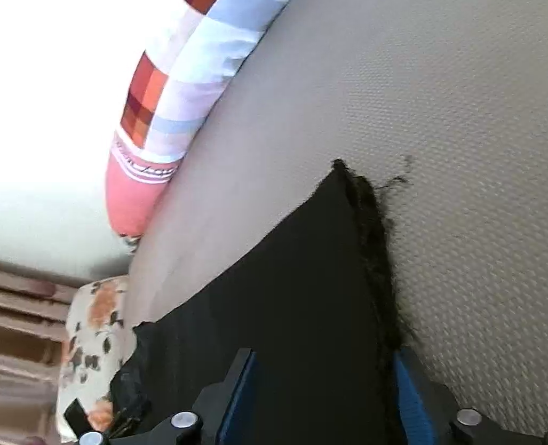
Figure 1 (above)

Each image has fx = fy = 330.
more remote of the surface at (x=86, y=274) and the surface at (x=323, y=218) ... The surface at (x=86, y=274).
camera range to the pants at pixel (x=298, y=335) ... 6.6 inches.
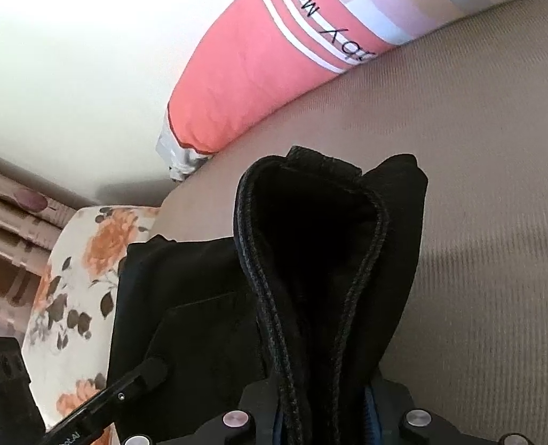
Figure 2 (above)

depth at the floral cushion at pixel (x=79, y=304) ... 25.8 inches.
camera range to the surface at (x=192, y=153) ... 22.5 inches.
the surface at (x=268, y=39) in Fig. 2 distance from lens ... 13.1 inches.
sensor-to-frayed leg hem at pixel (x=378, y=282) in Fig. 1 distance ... 5.2 inches.
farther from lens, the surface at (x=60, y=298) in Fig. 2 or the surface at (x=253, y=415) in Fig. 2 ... The surface at (x=60, y=298) in Fig. 2.
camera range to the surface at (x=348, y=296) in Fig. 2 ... 3.6 inches.
